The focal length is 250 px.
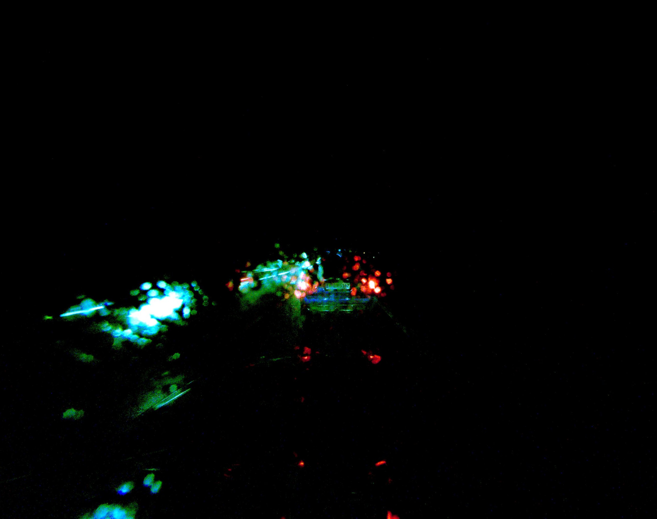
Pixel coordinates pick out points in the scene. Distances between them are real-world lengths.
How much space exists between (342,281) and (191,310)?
10.8ft

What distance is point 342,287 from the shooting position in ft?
17.8

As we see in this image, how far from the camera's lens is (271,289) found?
39.9 ft

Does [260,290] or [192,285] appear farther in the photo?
[260,290]

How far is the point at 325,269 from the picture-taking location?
542 cm

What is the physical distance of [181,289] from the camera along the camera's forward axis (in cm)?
536

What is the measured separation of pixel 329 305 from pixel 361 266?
1093 mm

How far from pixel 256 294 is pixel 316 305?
17.5 ft

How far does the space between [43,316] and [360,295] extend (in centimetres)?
723

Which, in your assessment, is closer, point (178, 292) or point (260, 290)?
point (178, 292)

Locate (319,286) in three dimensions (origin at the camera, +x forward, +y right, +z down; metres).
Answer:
(5.41, -0.30, 0.63)

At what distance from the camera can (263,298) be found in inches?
377

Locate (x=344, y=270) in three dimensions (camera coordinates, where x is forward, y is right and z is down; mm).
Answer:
(5422, 245, 262)

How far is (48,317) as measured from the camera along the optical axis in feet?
18.0

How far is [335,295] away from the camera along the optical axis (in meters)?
5.37

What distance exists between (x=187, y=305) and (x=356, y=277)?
12.1 feet

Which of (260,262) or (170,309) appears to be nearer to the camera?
(170,309)

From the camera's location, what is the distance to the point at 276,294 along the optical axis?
10.6 m

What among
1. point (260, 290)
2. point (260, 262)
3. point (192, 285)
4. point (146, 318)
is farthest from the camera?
point (260, 262)

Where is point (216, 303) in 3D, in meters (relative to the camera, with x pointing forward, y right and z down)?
(5.94, -2.81, 1.09)

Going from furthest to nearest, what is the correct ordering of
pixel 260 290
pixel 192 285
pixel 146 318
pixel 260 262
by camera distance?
pixel 260 262 > pixel 260 290 > pixel 192 285 > pixel 146 318

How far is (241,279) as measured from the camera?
7.81 meters

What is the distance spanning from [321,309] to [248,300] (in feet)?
12.6
